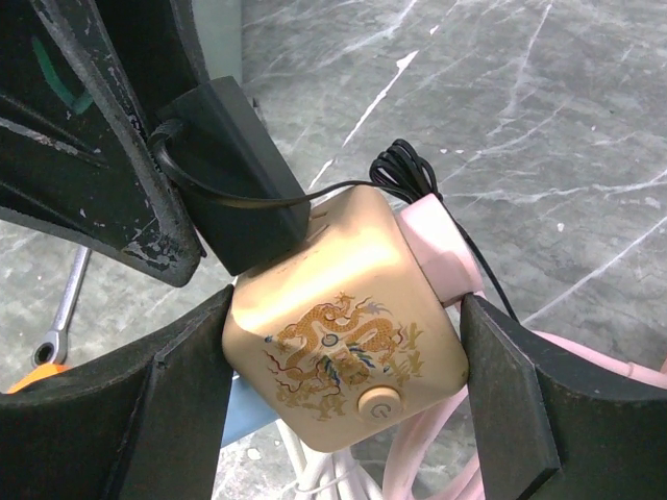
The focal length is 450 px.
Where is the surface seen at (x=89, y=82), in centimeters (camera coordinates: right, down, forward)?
(-5.3, -3.6, 10.3)

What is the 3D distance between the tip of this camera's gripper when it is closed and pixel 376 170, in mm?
62

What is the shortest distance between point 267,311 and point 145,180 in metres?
0.044

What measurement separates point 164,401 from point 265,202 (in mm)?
54

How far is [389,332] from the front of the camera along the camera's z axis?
0.386 ft

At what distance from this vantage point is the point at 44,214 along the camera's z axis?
0.121 metres

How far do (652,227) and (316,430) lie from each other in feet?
0.758

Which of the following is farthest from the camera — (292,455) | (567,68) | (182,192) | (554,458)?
(567,68)

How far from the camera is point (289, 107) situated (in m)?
0.367

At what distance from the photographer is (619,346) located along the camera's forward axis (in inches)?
8.95

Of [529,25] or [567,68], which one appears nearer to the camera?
[567,68]

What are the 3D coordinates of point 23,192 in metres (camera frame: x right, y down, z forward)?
(-0.077, -0.015, 0.120)

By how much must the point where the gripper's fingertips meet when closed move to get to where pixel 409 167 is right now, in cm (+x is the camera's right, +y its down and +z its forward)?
(2.3, -5.1, 2.9)

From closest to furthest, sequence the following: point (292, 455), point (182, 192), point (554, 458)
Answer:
point (554, 458), point (182, 192), point (292, 455)

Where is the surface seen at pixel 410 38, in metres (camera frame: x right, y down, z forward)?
(0.062, -0.171, 0.358)

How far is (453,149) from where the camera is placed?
12.01 inches

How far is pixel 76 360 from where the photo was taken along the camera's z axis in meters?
0.333

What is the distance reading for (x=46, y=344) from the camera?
1.115ft

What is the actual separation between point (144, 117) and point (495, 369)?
107 mm

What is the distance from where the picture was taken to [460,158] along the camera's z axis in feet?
0.986

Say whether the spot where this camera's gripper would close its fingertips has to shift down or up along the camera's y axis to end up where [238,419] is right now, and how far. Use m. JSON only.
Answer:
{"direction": "down", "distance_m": 0.034}

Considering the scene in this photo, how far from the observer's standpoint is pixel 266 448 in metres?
0.266

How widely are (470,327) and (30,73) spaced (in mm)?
127

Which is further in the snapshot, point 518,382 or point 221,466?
point 221,466

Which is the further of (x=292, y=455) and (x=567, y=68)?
(x=567, y=68)

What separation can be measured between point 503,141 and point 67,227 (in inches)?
10.30

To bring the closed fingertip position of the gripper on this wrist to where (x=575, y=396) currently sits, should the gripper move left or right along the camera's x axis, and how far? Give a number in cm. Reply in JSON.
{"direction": "right", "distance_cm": 2.9}
